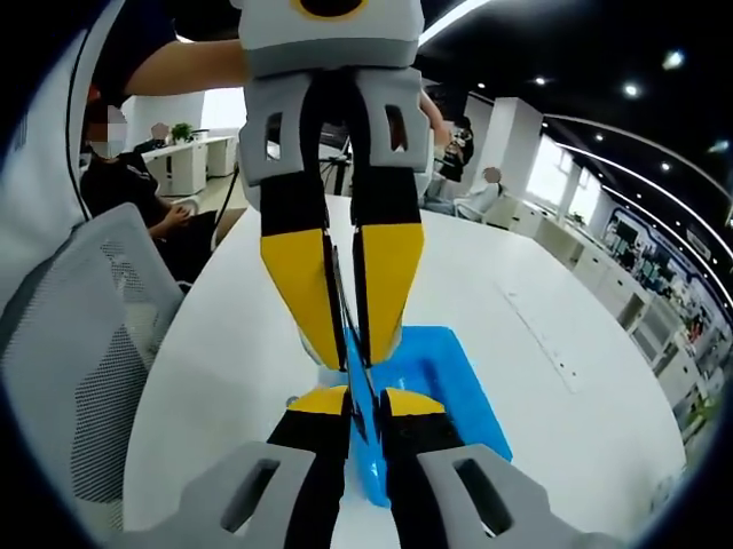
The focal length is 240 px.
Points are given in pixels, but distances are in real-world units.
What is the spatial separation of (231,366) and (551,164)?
5.679m

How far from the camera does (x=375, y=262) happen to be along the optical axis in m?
0.075

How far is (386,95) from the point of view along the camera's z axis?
0.080 metres

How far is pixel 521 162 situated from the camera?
332.8cm

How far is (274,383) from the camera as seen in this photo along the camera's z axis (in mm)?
214

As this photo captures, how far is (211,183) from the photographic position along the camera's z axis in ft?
9.925

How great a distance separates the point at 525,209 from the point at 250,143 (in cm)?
372.6

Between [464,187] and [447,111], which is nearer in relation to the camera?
[447,111]

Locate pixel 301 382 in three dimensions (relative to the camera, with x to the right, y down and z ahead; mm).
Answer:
(-68, 105, 224)

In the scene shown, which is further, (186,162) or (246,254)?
(186,162)

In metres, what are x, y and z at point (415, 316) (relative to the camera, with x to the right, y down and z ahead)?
(0.068, 0.053, 0.348)

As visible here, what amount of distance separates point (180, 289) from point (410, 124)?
351 millimetres

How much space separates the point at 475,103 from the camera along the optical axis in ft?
11.028

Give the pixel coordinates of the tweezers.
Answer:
[349, 349]

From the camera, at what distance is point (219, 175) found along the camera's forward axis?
324.6 cm

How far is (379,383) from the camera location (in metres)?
0.241

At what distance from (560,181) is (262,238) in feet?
19.488

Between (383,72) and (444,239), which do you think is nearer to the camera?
(383,72)
